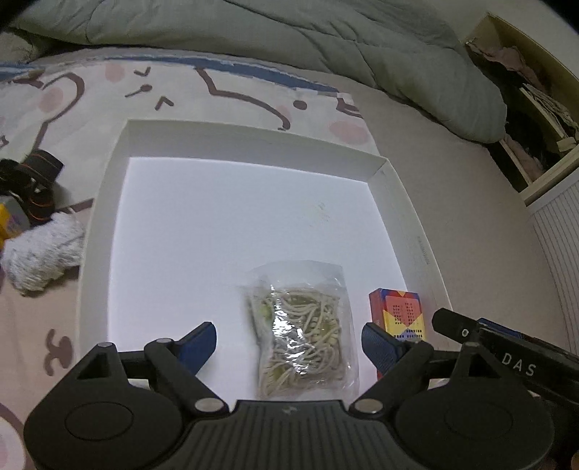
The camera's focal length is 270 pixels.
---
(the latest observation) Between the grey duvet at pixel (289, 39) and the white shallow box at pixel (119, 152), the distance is 48 centimetres.
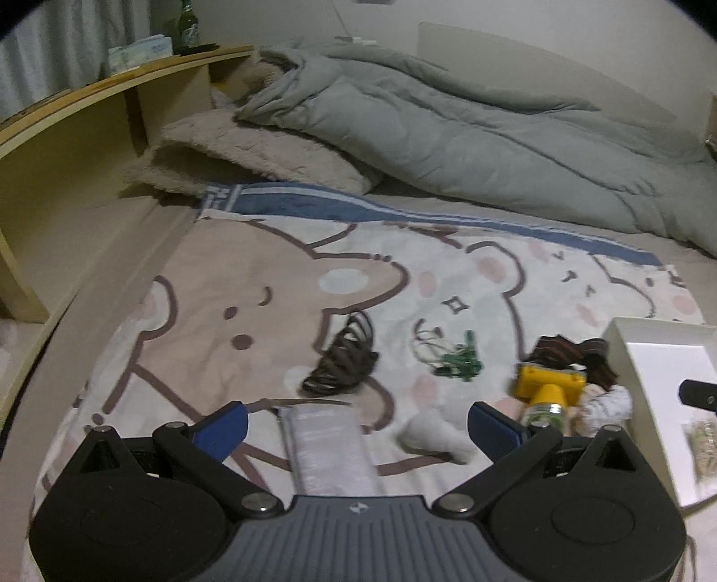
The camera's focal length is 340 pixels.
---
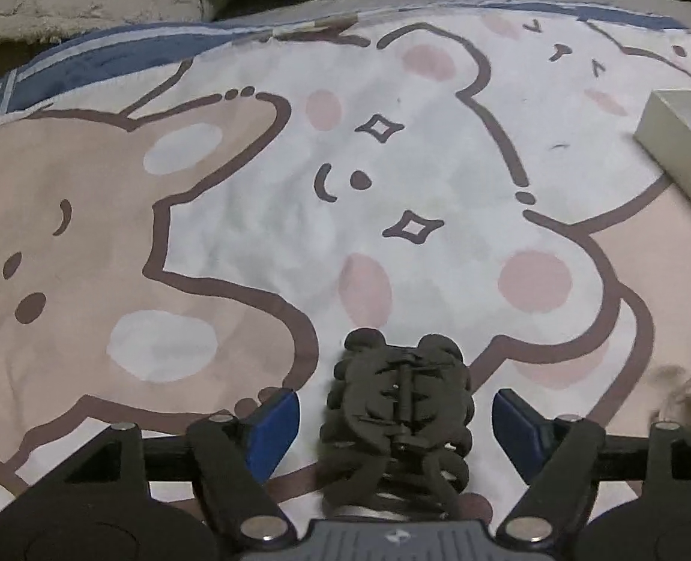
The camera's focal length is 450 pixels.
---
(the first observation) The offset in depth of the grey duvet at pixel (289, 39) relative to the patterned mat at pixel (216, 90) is 12 centimetres.
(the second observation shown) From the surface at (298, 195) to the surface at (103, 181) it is 60 centimetres.
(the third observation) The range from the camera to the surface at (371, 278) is 24 centimetres.
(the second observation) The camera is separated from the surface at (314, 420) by 29 centimetres.
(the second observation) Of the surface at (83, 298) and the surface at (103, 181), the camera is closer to the surface at (83, 298).
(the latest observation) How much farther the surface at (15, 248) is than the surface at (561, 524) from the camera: 20 centimetres.
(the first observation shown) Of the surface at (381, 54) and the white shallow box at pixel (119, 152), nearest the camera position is the white shallow box at pixel (119, 152).
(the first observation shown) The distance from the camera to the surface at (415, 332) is 25 centimetres.
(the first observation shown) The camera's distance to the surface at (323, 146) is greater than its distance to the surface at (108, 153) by 7 centimetres.
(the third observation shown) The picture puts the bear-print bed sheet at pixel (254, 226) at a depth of 27 centimetres.
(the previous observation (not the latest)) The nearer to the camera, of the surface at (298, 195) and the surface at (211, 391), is the surface at (211, 391).
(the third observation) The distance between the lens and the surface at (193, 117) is 33 centimetres.
